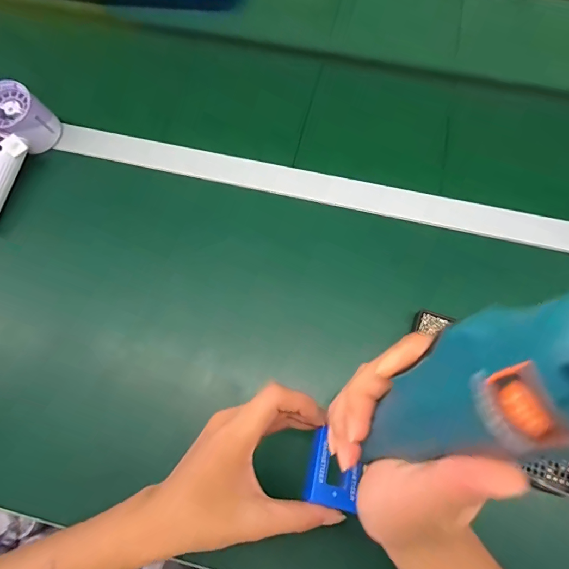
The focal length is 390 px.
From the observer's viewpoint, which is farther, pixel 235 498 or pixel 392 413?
pixel 235 498

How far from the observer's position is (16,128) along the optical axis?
474 mm

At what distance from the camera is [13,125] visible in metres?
0.472

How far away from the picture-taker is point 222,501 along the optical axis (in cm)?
27.0

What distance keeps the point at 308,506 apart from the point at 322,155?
1.328 feet

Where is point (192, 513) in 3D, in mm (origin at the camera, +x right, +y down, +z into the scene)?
(-61, 157, 275)

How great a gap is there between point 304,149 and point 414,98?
5.91 inches

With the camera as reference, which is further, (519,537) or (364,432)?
(519,537)

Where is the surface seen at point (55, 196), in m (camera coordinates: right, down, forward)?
(-0.296, -0.115, 0.529)

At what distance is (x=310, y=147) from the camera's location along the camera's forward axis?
0.512 meters

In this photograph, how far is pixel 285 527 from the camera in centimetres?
27.7

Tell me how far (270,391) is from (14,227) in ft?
1.437

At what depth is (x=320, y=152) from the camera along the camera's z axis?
1.688 ft

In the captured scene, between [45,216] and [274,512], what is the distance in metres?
0.471

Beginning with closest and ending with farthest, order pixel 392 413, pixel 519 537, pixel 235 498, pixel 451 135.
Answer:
pixel 392 413
pixel 235 498
pixel 519 537
pixel 451 135

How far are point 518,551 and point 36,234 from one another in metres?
0.672

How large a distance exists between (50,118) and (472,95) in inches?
20.58

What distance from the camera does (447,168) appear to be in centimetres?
49.6

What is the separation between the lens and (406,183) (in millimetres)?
515

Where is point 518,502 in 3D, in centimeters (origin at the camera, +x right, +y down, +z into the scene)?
(24.4, 22.6, 40.0)

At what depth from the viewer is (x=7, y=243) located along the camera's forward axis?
519 millimetres

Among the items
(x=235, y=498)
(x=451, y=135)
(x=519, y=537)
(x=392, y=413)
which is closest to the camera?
(x=392, y=413)

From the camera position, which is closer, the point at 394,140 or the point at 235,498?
the point at 235,498
